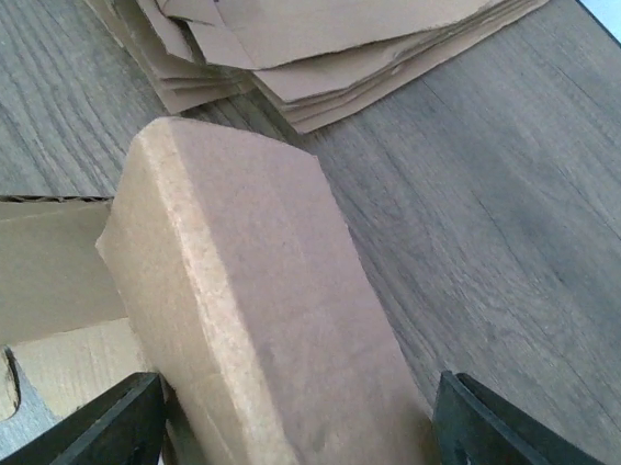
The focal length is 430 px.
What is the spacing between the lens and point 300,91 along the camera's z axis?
299 millimetres

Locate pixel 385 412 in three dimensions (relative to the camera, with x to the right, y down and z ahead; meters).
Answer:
(0.015, 0.037, 0.087)

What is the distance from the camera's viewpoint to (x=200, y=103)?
30.4 centimetres

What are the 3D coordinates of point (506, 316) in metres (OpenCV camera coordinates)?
(0.144, 0.062, 0.317)

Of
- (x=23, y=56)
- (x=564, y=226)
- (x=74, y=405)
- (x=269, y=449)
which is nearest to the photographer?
(x=269, y=449)

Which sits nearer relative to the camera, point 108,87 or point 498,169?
point 108,87

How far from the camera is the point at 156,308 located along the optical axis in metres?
0.09

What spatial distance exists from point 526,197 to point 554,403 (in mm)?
158

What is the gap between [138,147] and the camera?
75 mm

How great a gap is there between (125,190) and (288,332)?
0.141ft

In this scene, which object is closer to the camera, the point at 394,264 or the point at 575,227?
the point at 394,264

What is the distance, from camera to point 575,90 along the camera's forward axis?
0.41m

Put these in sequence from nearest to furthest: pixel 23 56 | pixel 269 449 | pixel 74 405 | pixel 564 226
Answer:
pixel 269 449 → pixel 74 405 → pixel 23 56 → pixel 564 226

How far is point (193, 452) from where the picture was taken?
0.09 metres

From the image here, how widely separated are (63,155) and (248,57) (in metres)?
0.14

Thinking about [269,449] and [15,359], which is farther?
[15,359]

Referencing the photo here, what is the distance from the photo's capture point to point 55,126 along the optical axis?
287 millimetres

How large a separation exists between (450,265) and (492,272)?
0.113 feet

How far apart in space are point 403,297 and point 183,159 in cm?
25.3

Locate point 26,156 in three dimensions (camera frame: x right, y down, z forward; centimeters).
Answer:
(-18.9, -5.1, 27.6)

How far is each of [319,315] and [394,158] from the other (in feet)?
0.90

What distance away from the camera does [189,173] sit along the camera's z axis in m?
0.07

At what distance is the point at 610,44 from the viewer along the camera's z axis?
0.44 meters
